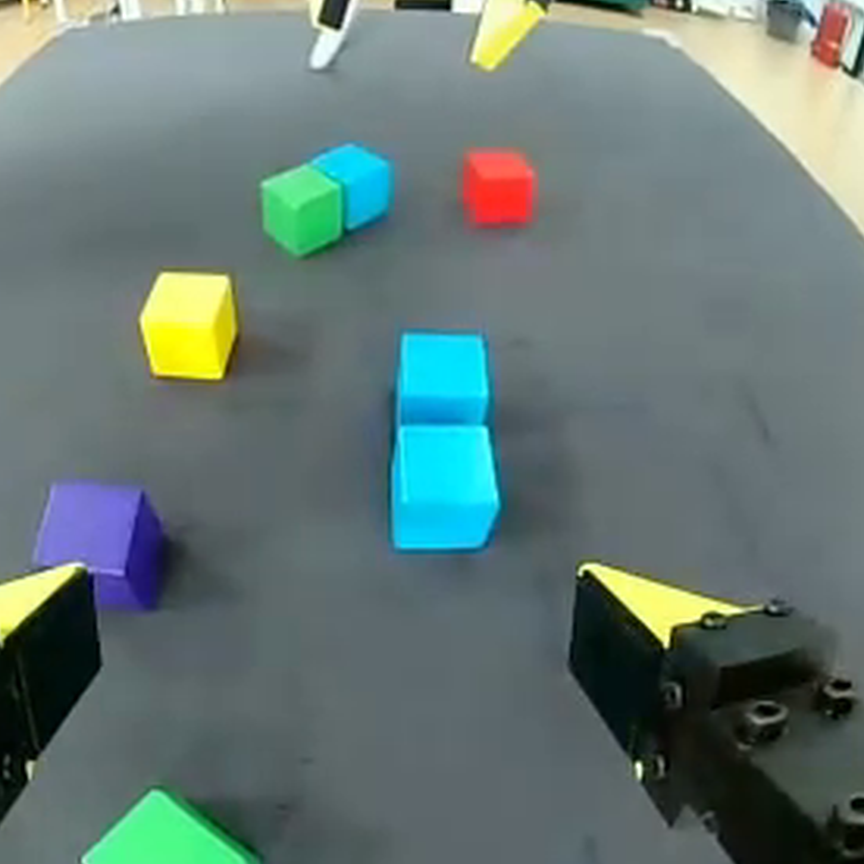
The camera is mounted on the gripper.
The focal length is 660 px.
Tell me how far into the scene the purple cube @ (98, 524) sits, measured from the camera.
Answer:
0.180 m.
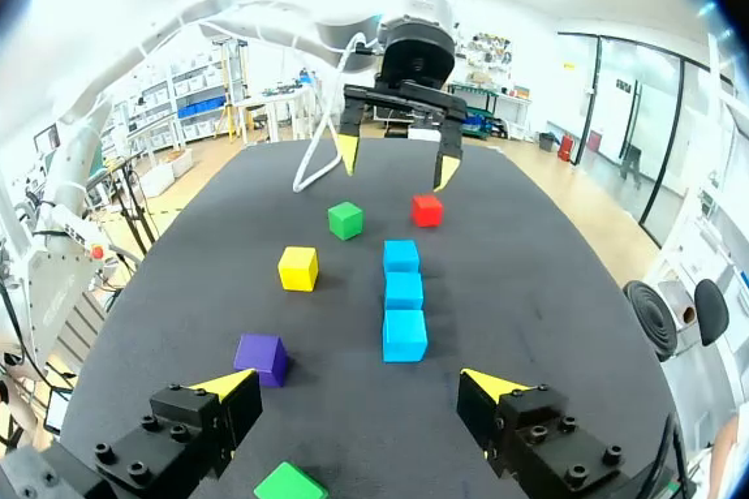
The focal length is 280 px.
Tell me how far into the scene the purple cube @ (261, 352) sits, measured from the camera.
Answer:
0.179 m.
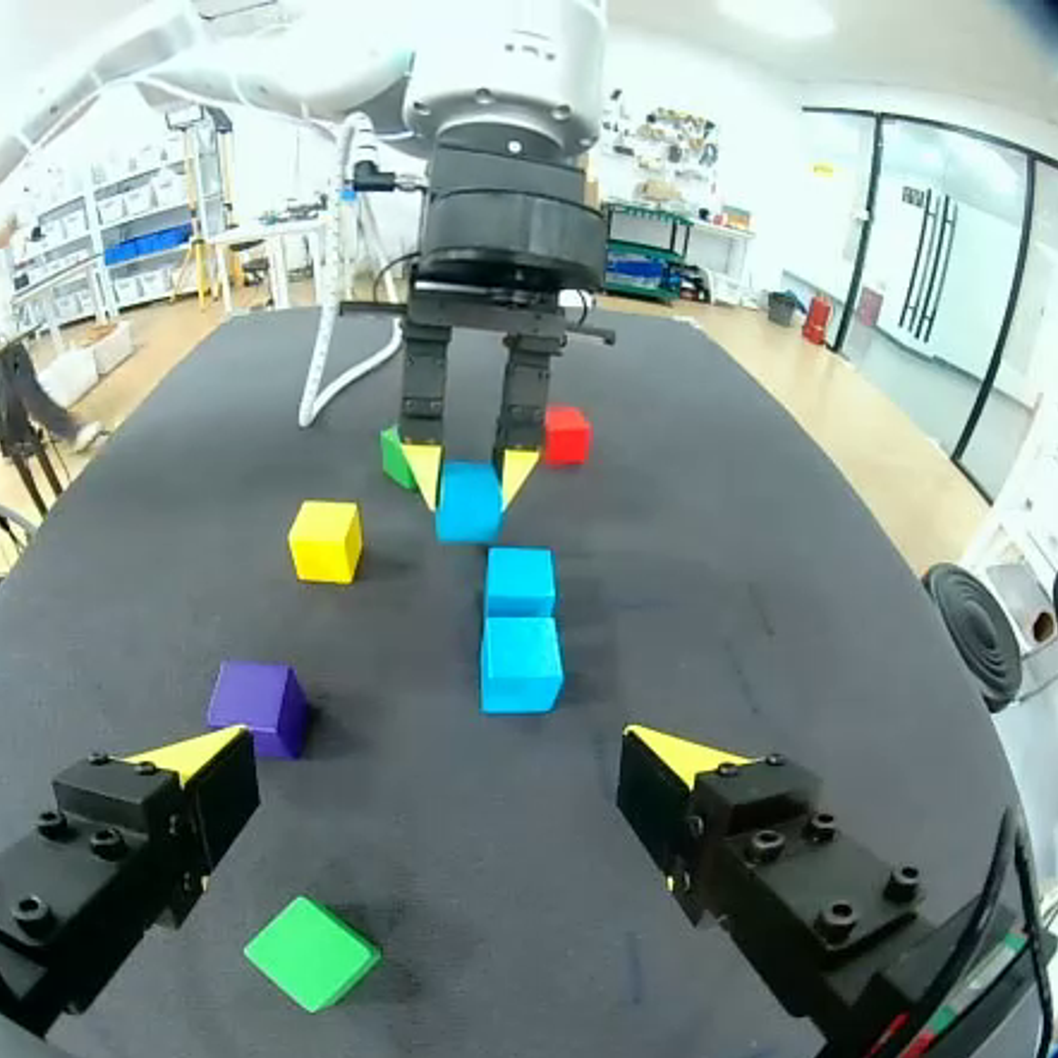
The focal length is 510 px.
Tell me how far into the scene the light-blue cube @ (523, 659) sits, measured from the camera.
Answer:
0.197 m.
